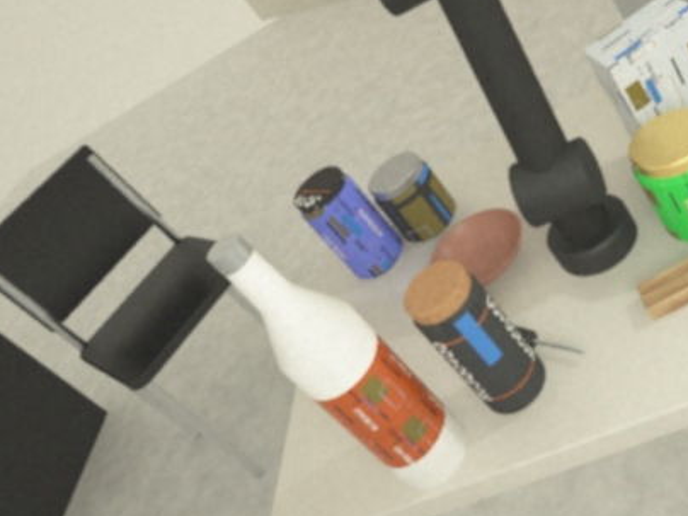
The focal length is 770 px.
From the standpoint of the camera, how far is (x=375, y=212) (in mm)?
981

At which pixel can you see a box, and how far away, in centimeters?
(666, 68), 68.9 centimeters

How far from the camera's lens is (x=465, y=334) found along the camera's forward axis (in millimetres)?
654

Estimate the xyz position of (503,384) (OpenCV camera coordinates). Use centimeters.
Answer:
(14.2, 11.1, 68.9)

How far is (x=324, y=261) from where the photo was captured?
3.675 ft

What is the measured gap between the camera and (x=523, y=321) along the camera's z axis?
791mm

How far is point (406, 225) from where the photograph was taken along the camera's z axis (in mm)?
978

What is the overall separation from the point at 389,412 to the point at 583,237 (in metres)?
0.263

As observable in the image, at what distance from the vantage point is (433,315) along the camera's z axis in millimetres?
644

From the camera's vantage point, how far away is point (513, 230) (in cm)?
87.5

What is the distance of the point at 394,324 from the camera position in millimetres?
923

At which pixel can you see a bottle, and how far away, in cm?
[348, 370], 64.2 cm

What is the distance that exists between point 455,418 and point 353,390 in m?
0.139

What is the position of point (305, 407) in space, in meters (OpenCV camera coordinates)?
(-0.040, 0.169, 0.924)

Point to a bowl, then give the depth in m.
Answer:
[482, 244], 0.911 m
